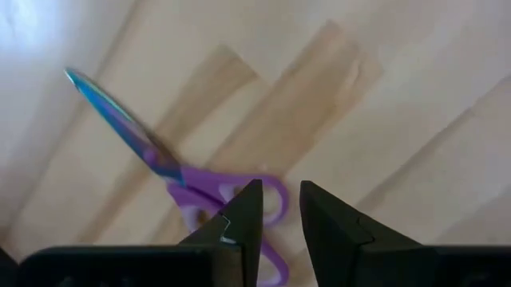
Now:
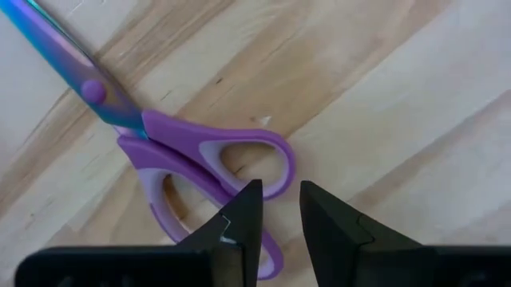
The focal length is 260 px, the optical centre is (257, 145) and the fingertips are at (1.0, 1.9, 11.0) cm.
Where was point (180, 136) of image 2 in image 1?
[206, 182]
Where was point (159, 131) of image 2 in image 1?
[192, 180]
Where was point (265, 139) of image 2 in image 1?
[262, 182]
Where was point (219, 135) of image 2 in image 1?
[233, 179]
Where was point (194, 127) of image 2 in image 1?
[215, 175]
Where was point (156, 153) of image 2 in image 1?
[192, 195]
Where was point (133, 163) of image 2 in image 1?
[177, 203]
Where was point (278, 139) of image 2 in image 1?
[271, 181]
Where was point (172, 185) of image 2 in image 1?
[203, 218]
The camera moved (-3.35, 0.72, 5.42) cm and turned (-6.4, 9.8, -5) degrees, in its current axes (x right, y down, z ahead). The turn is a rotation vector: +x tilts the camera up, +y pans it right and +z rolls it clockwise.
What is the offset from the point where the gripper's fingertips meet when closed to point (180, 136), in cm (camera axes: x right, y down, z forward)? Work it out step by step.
In image 1: (206, 182)
Lens distortion: small
Corrected for the turn = (206, 182) rotated by (6.4, -9.8, 5) degrees = (156, 147)
Parallax in x = 156 - 180 = -24 px
Pixels from centre = 156 - 257 = -101 px
Depth = (focal length · move right - pixels from centre · move ahead) / parallax = (260 · (-3.35) - (-101) · 5.42) / (-24) = (-871 - (-547.42)) / (-24) = -323.58 / (-24) = 13.5 cm
Right of the camera = (x - centre x) · depth / focal length = (180 - 257) · 13.5 / 260 = -4.0 cm
Down from the camera = (y - centre y) · depth / focal length = (136 - 145) · 13.5 / 260 = -0.5 cm
Offset = (right, down, depth) - fingertips = (-4.0, -0.5, 13.5) - (1.0, 1.9, 11.0) = (-5.0, -2.4, 2.5) cm
Between the fingers? no
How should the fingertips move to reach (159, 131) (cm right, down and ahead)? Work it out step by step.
In image 1: (192, 180)
Lens distortion: small
Corrected for the turn = (192, 180) rotated by (6.4, -9.8, 5) degrees = (141, 144)
Parallax in x = 141 - 159 = -18 px
Pixels from centre = 141 - 257 = -116 px
Depth = (focal length · move right - pixels from centre · move ahead) / parallax = (260 · (-3.35) - (-116) · 5.42) / (-18) = (-871 - (-628.72)) / (-18) = -242.28 / (-18) = 13.5 cm
Right of the camera = (x - centre x) · depth / focal length = (159 - 257) · 13.5 / 260 = -5.1 cm
Down from the camera = (y - centre y) · depth / focal length = (131 - 145) · 13.5 / 260 = -0.7 cm
Offset = (right, down, depth) - fingertips = (-5.1, -0.7, 13.5) - (1.0, 1.9, 11.0) = (-6.1, -2.6, 2.5) cm
Between the fingers? no
